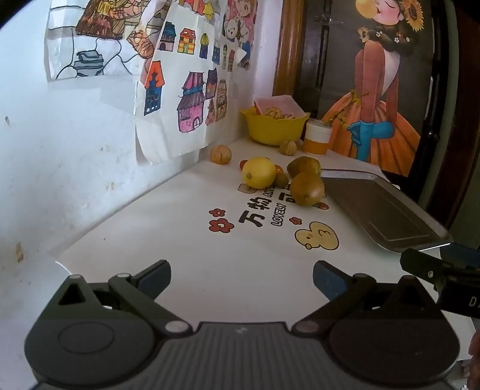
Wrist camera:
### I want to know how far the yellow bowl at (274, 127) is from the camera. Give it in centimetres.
Roughly 58.7 centimetres

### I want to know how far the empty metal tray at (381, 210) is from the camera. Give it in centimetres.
Roughly 36.1 centimetres

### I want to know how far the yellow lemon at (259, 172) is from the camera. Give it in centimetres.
Roughly 35.1 centimetres

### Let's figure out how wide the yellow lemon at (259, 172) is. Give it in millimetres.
Roughly 57 millimetres

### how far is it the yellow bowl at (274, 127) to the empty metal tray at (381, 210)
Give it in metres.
Roughly 0.365 metres

